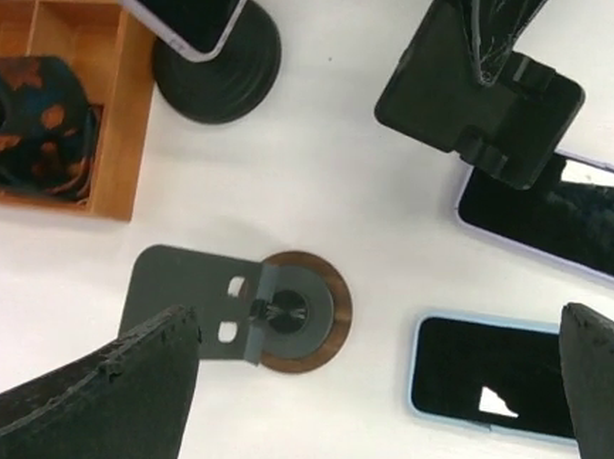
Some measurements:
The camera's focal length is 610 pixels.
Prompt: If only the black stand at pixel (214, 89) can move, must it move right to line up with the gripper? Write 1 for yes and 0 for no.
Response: 1

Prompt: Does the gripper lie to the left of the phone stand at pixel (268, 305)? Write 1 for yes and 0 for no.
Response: 0

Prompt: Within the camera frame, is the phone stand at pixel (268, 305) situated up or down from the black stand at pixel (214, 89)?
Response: down

